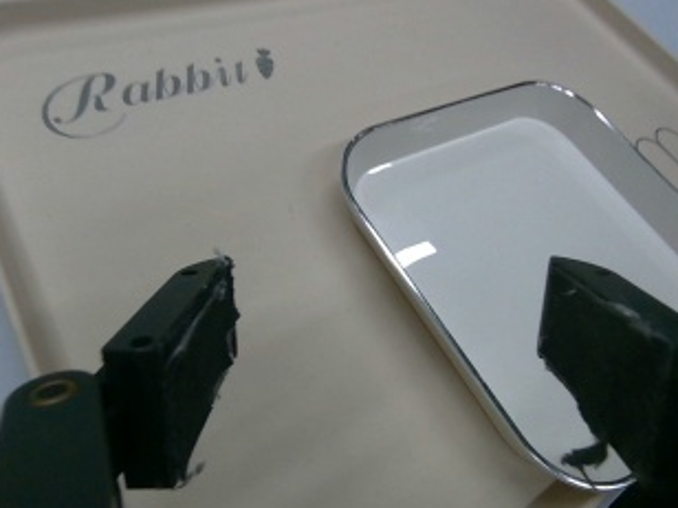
<question>Which one is closer up, the tray at (157, 179) or the point at (447, 166)? Tell me briefly.</question>
<answer>The tray at (157, 179), by the look of it.</answer>
<question>the depth at the point at (188, 368)? Tell me briefly.</question>
<answer>Estimated at 0.08 meters.</answer>
<question>If you measured straight from the tray at (157, 179) to the point at (401, 86) with a ruler, what would you get? Tell me briefly.</question>
<answer>It's about 0.13 meters.</answer>
<question>Report the point-to-point distance between the point at (212, 271) and the point at (258, 289). Tell me briefly.</question>
<answer>Best guess: 0.07 meters.</answer>
